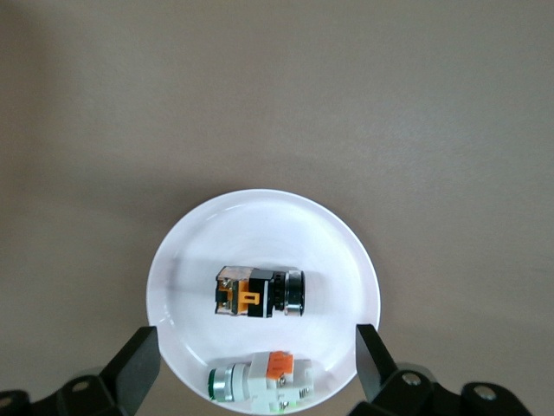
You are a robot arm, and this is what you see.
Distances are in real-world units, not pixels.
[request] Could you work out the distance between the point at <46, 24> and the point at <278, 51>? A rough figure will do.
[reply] 192 mm.
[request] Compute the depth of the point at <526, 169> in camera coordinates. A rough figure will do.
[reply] 256 mm.
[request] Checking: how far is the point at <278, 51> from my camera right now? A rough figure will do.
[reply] 261 mm.
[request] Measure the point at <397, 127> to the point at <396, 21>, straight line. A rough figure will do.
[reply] 80 mm.
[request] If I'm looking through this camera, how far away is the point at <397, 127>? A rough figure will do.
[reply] 260 mm.
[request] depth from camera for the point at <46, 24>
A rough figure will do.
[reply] 272 mm.
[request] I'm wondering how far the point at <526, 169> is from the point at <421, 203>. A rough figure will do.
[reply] 82 mm.
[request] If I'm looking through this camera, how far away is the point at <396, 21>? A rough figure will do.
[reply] 252 mm.
